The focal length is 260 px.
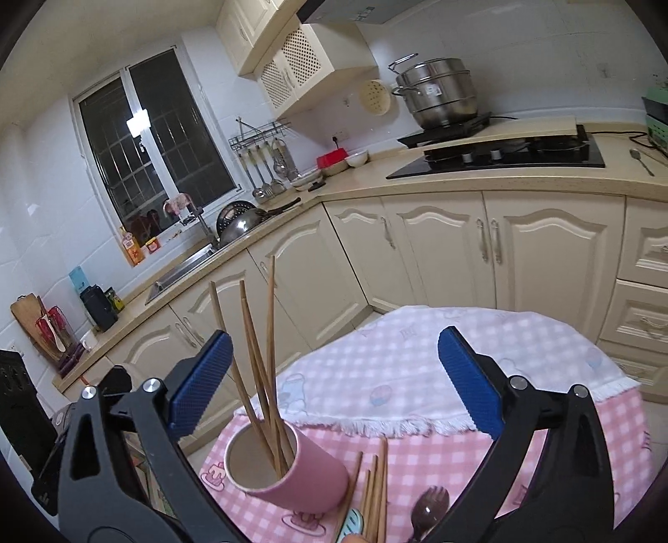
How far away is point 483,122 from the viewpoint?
0.740 metres

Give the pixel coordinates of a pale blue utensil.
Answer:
(351,522)

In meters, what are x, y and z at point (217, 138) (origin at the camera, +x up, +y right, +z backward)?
(0.795, -0.794, -1.459)

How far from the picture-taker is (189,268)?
117.4cm

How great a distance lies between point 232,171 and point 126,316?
1.128m

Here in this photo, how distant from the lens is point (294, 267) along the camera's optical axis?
3.986 ft

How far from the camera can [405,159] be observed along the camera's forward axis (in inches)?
45.27

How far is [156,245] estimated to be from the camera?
1.326m

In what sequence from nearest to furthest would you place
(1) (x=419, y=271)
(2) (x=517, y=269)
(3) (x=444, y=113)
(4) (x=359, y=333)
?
1. (4) (x=359, y=333)
2. (2) (x=517, y=269)
3. (3) (x=444, y=113)
4. (1) (x=419, y=271)

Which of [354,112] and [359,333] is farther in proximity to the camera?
[354,112]

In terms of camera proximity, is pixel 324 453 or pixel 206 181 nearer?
pixel 324 453

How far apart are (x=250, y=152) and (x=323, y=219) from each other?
76.7 cm

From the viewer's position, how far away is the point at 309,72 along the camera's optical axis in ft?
3.585

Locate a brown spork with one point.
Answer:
(430, 510)

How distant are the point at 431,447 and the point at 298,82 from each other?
5.172 feet

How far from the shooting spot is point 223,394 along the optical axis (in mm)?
1068

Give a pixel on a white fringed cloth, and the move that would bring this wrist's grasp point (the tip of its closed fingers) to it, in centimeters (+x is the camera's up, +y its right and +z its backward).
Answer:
(409, 368), offset (-10.8, 9.5, -17.7)

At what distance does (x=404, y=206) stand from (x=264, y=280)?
26.88 inches

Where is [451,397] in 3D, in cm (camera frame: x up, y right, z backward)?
(-15.9, 13.0, -24.0)

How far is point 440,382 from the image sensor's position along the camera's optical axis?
0.871 feet
